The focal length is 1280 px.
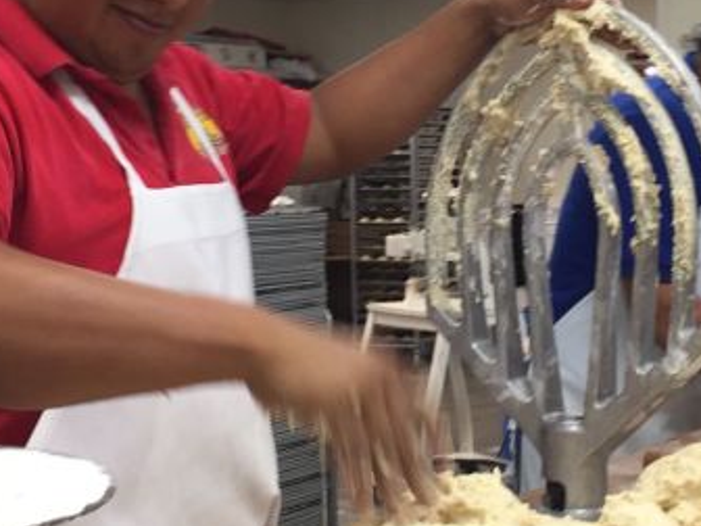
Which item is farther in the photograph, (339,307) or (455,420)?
(339,307)

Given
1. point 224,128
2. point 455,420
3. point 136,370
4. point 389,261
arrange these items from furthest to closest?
point 389,261 > point 455,420 > point 224,128 > point 136,370

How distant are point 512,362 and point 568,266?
85 cm

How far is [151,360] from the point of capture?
2.97 feet

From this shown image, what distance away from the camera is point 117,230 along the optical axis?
1.25 meters

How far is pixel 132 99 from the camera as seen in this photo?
137 centimetres

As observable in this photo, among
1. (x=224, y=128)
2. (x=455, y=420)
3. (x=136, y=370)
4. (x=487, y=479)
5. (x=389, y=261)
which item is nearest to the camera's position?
(x=136, y=370)

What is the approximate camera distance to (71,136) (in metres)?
1.24

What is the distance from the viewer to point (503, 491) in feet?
3.83

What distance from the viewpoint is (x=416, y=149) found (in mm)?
8338

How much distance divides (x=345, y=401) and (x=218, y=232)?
0.53 metres

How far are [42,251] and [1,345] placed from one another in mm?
307

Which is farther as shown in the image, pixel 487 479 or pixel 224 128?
pixel 224 128

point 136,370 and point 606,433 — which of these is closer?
point 136,370

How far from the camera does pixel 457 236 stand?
1395mm

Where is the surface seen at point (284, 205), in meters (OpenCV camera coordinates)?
(-0.19, -0.16, 3.63)

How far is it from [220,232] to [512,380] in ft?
1.17

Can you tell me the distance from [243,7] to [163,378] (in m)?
9.88

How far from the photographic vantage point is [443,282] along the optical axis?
1.44 metres

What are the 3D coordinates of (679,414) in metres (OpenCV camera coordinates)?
(0.64, 0.29, 2.51)

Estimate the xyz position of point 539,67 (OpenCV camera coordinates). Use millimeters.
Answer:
(202, -209, 1360)

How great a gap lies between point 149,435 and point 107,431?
0.13ft

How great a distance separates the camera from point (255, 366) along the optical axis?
900 millimetres
